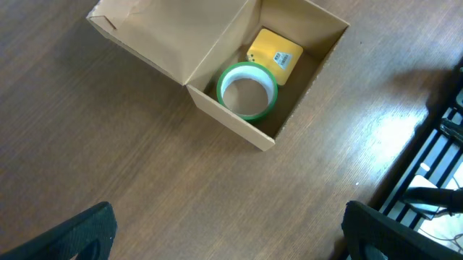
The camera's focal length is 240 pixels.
the hollow green tape roll lateral side - right
depth at the hollow green tape roll - 14.8 inches
